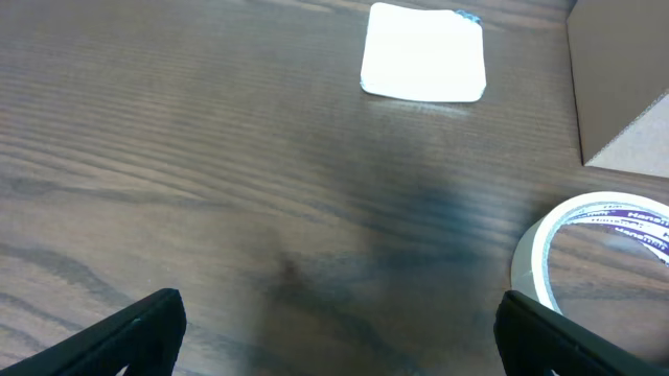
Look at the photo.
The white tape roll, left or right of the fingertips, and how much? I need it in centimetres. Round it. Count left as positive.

-14

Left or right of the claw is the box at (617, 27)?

right

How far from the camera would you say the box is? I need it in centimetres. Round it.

19

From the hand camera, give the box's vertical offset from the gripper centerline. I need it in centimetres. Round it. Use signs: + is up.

+7

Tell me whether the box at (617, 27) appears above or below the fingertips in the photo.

above

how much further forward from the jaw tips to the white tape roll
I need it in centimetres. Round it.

7

